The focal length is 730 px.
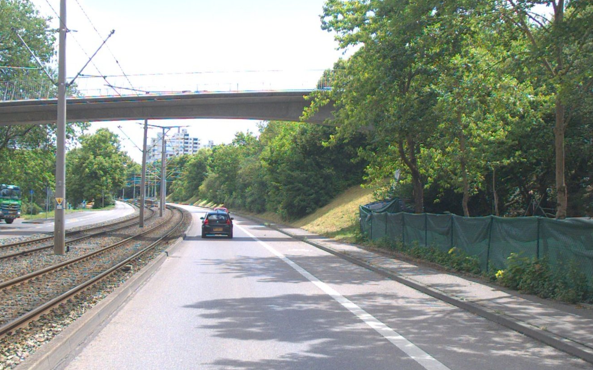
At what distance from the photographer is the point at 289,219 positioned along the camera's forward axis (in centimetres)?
6318

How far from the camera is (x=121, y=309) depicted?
38.1ft

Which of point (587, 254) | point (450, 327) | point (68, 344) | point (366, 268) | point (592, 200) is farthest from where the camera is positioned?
point (592, 200)

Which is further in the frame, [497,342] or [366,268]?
[366,268]

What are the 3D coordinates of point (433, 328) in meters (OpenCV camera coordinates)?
(1.91, 1.92, 10.24)

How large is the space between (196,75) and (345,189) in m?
21.8

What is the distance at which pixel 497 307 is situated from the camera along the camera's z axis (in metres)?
11.8

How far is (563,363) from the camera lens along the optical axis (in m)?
8.00

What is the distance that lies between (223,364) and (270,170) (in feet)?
202

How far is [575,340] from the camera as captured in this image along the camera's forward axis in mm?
8920

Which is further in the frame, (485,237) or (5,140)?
(5,140)

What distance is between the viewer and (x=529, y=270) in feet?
46.0

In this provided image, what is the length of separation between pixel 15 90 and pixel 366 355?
4444 centimetres

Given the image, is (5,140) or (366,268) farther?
(5,140)

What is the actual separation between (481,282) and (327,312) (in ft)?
17.6

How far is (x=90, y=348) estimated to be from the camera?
8.20m

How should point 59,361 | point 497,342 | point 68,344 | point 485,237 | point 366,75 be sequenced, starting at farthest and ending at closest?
1. point 366,75
2. point 485,237
3. point 497,342
4. point 68,344
5. point 59,361

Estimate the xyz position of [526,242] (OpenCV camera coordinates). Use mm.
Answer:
(4645, 1116, 14985)

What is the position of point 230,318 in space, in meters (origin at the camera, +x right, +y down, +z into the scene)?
(-0.98, 1.91, 10.82)

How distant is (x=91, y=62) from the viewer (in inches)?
959

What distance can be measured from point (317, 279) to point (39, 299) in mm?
6639

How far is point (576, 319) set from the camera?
34.7ft

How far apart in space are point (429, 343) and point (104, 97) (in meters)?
38.1
